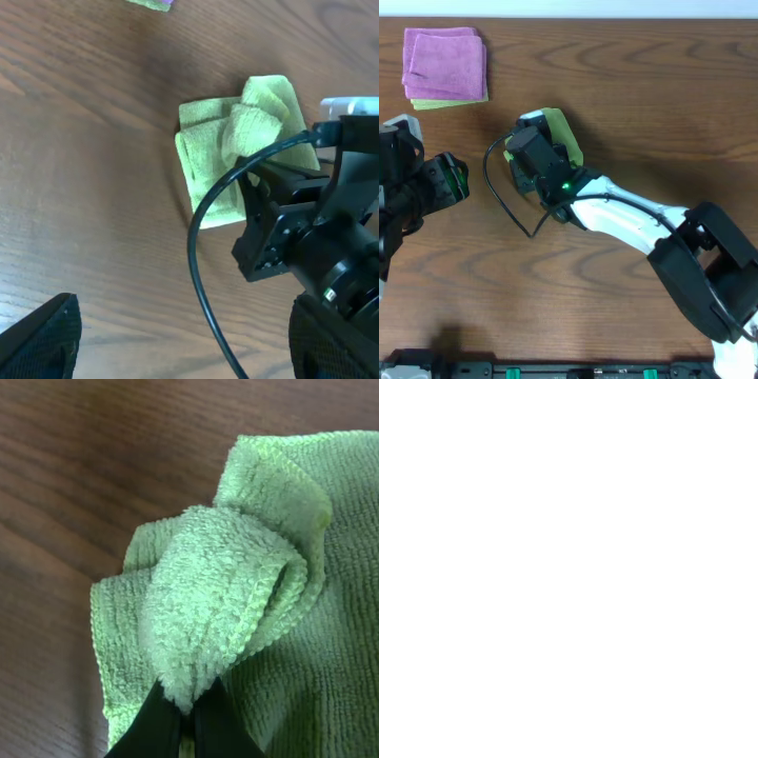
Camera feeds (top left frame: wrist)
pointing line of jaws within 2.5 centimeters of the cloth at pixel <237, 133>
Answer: No.
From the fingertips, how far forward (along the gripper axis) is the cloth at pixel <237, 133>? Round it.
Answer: About 22 centimeters.
